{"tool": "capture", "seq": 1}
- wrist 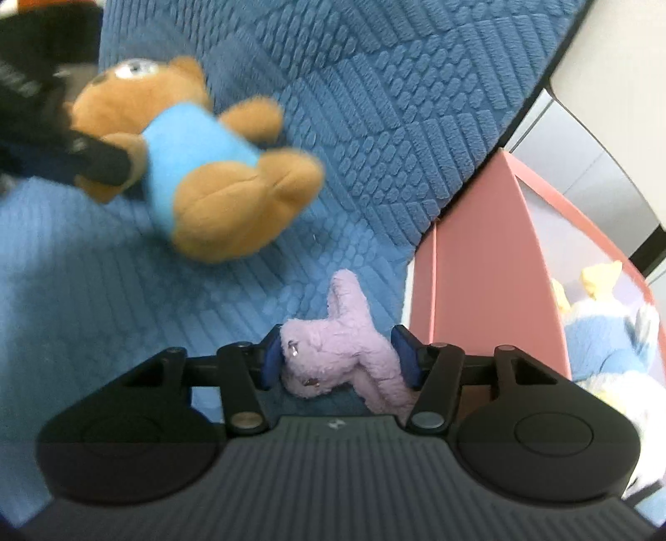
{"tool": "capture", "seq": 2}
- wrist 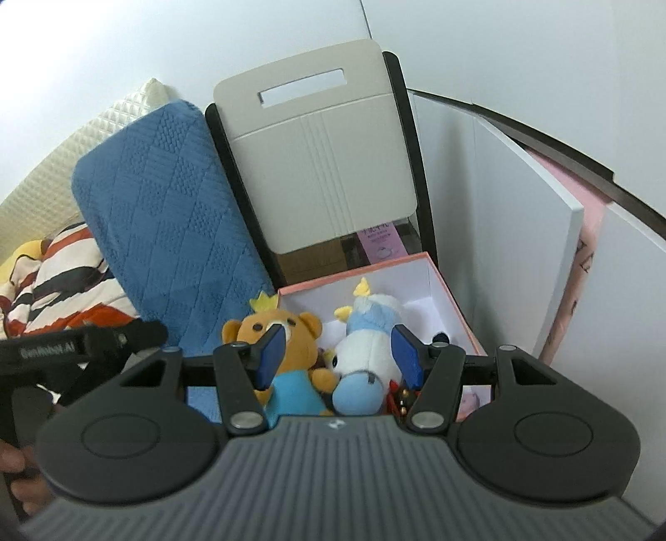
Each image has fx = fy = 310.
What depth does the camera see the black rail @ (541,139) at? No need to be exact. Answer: 308 mm
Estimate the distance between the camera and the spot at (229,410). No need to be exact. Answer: 62 mm
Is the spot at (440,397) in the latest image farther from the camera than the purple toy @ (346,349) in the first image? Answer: no
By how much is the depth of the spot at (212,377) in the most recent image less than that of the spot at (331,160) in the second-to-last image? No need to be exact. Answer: 120 mm
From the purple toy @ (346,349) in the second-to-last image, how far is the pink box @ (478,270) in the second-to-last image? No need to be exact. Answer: 100 mm
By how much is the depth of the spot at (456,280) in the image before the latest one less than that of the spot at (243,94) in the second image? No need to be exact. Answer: 217 mm
